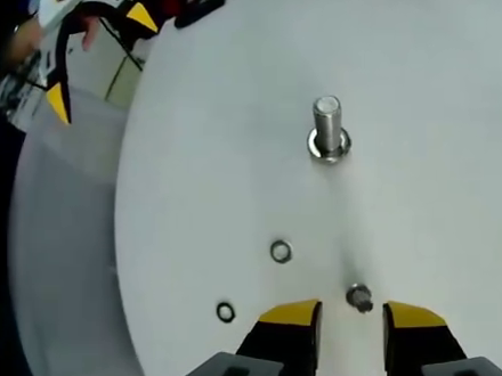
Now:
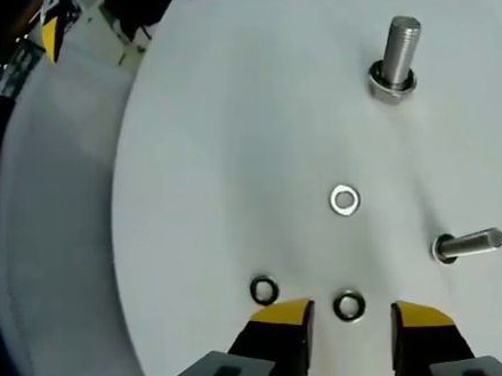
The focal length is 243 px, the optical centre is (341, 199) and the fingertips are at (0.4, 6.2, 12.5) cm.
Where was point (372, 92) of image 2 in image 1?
[312, 156]
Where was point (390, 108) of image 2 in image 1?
[328, 169]
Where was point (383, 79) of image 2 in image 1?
[320, 147]
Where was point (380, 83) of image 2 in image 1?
[317, 150]
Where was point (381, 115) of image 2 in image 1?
[320, 176]
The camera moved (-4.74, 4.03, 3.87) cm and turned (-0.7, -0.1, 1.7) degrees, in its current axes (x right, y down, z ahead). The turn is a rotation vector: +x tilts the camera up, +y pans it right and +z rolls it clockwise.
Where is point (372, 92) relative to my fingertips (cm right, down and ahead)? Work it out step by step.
Match in image 1: (312, 156)
Lens distortion: too large to triangulate
Depth by eye ≈ 17.2 cm
Right of the camera ≈ 2.4 cm
Down from the camera ≈ -8.1 cm
Offset = (right, down, depth) - fingertips = (2.4, -8.1, 17.2) - (0.4, 6.2, 12.5) = (2.0, -14.3, 4.7) cm
If I closed now, would that point be between the fingertips? no
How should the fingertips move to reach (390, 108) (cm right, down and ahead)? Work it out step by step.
Match in image 1: (328, 169)
Lens distortion: small
Without the rotation = (328, 169) rotated by (0.7, 0.1, -1.7) degrees = (327, 166)
Shift in x = 327 - 390 = -63 px
Pixels from centre = 327 - 341 = -14 px
Depth = (focal length × move right - pixels from centre × move ahead) / shift = (243 × (-4.74) - (-14) × 3.87) / (-63) = (-1151.82 - (-54.18)) / (-63) = -1097.64 / (-63) = 17.4 cm
Right of the camera ≈ 3.8 cm
Down from the camera ≈ -6.9 cm
Offset = (right, down, depth) - fingertips = (3.8, -6.9, 17.4) - (0.4, 6.2, 12.5) = (3.4, -13.1, 4.9) cm
If I closed now, would that point be between the fingertips? no
